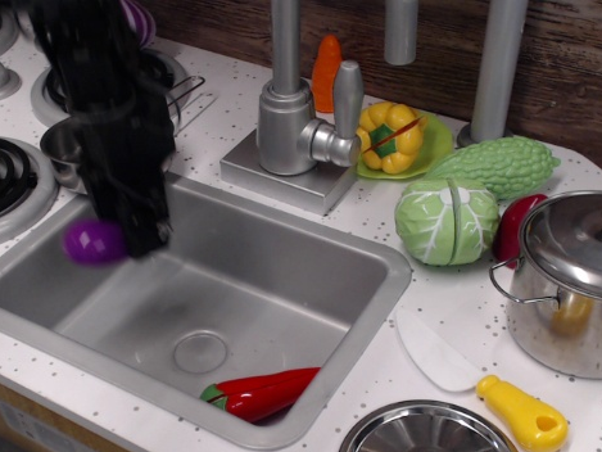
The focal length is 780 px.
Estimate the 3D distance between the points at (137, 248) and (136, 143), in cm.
6.8
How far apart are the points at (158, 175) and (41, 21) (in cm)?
10.6
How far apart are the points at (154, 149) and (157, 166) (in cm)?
1.2
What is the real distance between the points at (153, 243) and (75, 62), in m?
0.13
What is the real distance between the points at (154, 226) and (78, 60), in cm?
10.4
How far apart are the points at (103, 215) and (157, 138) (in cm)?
7.8
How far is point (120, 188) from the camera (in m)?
0.50
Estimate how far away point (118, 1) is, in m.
0.42
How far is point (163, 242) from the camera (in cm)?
52.2
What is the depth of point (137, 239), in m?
0.49
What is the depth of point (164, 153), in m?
0.49
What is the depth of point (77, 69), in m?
0.43
